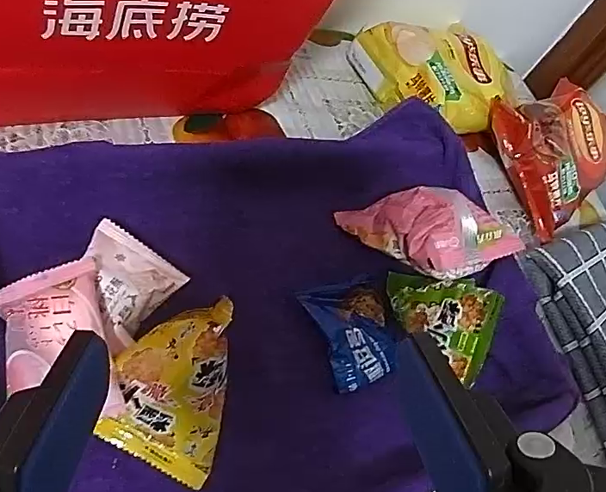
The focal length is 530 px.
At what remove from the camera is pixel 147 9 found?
23.6cm

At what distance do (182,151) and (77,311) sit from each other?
4.28 inches

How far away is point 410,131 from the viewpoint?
378 mm

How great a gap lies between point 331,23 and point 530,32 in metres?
0.297

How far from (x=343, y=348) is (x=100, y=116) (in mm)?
200

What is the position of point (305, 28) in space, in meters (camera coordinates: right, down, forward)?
(0.003, -0.127, 0.293)

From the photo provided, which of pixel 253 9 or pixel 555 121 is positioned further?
pixel 555 121

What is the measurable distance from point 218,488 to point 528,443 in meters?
0.188

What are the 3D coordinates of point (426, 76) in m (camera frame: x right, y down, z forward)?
(0.100, -0.132, 0.397)

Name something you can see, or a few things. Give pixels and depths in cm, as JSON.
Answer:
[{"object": "purple towel", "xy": [210, 210], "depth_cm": 29.9}]

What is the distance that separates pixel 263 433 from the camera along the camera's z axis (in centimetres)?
25.4

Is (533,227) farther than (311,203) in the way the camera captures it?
Yes

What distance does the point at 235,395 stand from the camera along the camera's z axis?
25.7 cm

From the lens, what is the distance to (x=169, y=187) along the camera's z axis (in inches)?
11.13

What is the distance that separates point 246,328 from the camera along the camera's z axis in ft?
0.915

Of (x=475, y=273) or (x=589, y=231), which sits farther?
(x=589, y=231)

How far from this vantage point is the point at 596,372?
0.358 meters

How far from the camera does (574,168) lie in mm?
437
